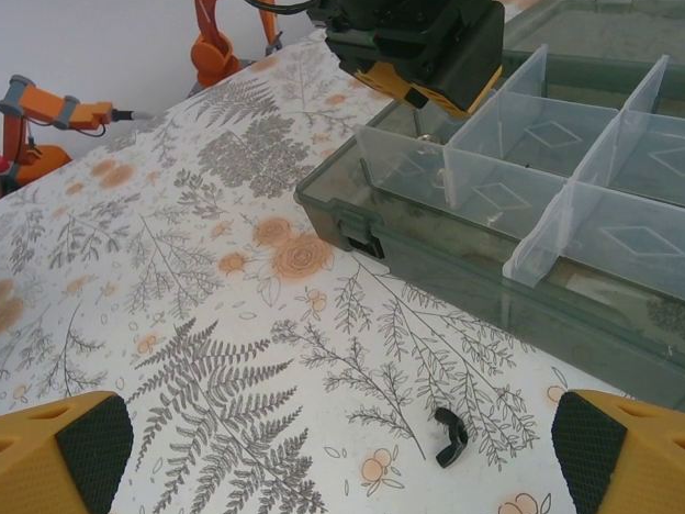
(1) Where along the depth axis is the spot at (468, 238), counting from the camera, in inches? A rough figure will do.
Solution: 11in
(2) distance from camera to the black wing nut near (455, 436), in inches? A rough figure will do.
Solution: 8in
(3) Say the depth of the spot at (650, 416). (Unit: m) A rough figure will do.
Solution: 0.08m
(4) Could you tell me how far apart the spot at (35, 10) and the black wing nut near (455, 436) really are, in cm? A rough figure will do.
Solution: 63cm
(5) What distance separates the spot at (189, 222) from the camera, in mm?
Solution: 377mm
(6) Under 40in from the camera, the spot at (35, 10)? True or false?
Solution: True
